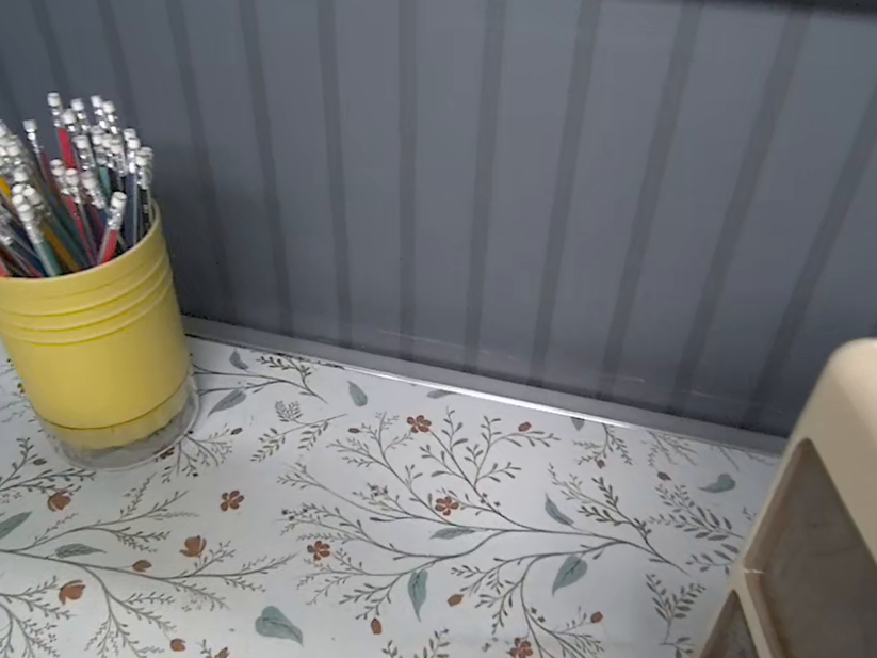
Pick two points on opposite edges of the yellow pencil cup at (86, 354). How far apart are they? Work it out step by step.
True span ≈ 10.1 cm
Edges: (19, 374), (181, 327)
Span in pixels = √((181 - 19)² + (374 - 327)²) = 169 px
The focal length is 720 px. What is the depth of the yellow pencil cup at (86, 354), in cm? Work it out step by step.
Depth = focal length · true span / span in pixels = 720 · 10.1 / 169 = 43.0 cm
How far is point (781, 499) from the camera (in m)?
0.229
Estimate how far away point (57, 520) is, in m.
0.482
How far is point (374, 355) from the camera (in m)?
0.607
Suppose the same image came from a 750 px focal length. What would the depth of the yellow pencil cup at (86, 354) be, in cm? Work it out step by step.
Depth = focal length · true span / span in pixels = 750 · 10.1 / 169 = 44.8 cm
